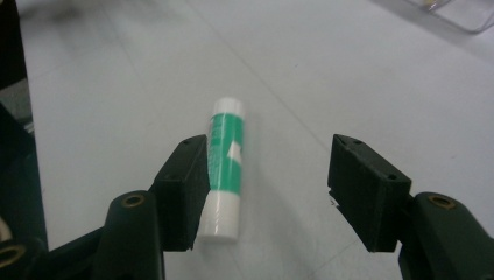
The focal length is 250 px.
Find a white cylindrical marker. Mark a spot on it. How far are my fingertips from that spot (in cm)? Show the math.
Where the fingertips would meet: at (266, 154), depth ≈ 11.2 cm
White cylindrical marker: at (218, 226), depth ≈ 14.1 cm
Ahead = object depth − fingertip depth = 14.1 − 11.2 = 2.9 cm
Right of the fingertips ≈ -2.4 cm
Down from the fingertips ≈ 4.2 cm
Straight-line distance = √(ahead² + right² + down²) = √(2.9² + (-2.4)² + 4.2²) = 5.6 cm
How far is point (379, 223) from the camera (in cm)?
7.3
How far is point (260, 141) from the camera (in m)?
0.191
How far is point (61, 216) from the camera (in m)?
0.186
